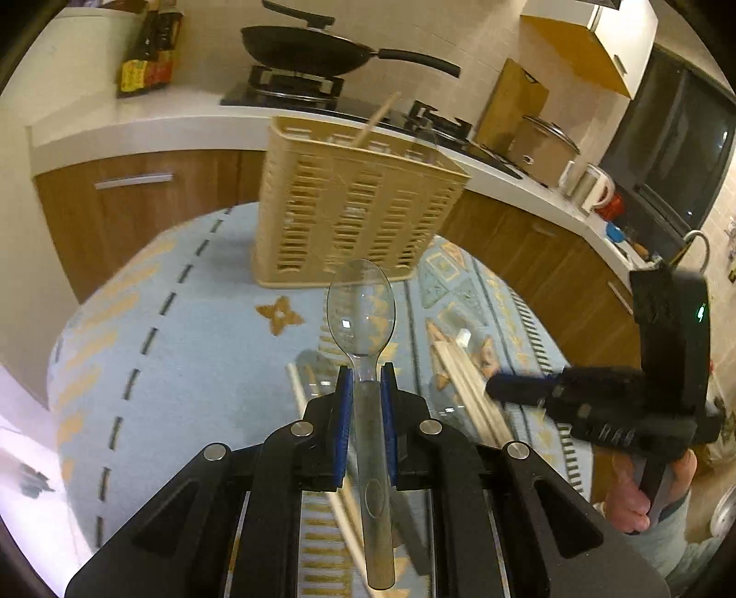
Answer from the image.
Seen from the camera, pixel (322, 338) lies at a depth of 244 millimetres.
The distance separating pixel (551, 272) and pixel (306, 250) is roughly 1020 millimetres.
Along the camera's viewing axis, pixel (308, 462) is 70 millimetres out.
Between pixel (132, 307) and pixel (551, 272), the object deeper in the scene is pixel (551, 272).
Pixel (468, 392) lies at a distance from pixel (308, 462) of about 222 millimetres.
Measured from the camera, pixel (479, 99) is 875 millimetres away.
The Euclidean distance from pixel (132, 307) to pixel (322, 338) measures 182 millimetres.
